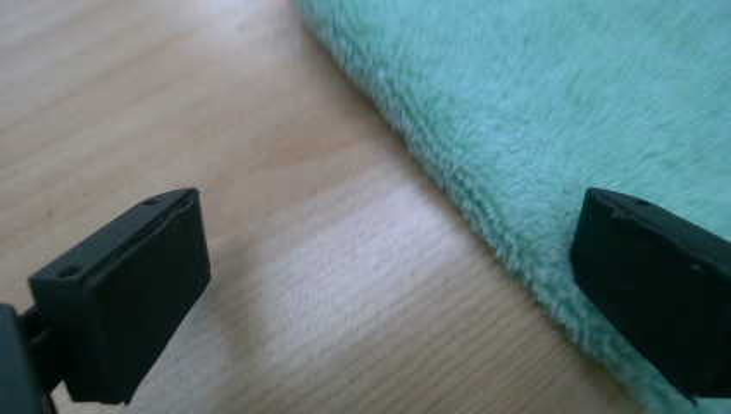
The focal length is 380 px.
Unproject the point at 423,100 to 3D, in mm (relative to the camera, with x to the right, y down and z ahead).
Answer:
(15, -28, 99)

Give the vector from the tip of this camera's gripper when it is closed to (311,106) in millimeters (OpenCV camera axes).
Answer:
(-29, -37, 18)

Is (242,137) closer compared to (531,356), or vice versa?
(531,356)

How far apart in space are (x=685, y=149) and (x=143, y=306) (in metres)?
0.134

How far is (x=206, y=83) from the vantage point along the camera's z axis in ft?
0.440

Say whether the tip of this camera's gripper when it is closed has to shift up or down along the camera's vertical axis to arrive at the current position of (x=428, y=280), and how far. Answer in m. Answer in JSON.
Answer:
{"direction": "down", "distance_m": 0.019}

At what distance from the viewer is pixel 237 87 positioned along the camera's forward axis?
0.133m

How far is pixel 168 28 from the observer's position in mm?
145

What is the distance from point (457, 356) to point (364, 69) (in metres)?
0.081

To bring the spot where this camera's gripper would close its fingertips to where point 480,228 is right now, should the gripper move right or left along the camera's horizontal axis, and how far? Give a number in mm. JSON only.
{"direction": "right", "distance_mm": 19}

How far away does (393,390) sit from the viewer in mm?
94

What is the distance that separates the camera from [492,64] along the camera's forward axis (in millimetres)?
107

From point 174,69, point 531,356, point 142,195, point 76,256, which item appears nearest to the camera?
point 76,256

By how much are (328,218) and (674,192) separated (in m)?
0.092

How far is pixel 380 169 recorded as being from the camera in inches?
4.71

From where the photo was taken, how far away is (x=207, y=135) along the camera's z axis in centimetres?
12.5

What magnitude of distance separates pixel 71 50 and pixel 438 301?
0.529 feet

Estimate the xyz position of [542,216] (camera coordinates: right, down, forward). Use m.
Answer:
(0.042, 0.002, 0.090)

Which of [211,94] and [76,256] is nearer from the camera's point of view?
[76,256]

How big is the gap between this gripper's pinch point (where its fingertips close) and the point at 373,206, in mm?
8

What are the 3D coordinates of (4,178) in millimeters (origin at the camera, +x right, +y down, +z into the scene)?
(-115, -9, 119)

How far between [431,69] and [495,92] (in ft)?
0.061

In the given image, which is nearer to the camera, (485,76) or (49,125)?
(485,76)

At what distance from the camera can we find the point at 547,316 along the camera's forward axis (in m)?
0.091

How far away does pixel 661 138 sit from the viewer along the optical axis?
0.101 m

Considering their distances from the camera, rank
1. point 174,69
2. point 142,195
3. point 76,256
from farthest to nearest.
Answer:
point 174,69 > point 142,195 > point 76,256

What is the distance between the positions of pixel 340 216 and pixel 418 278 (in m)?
0.029
